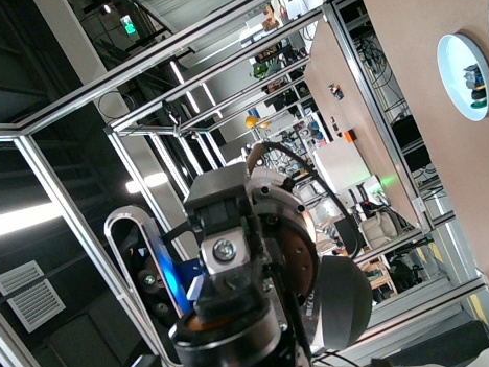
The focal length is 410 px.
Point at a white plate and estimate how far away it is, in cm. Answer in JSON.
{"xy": [458, 52], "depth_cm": 79.2}
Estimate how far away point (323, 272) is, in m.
0.430
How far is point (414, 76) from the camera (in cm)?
112.2
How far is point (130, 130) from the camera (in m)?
2.136
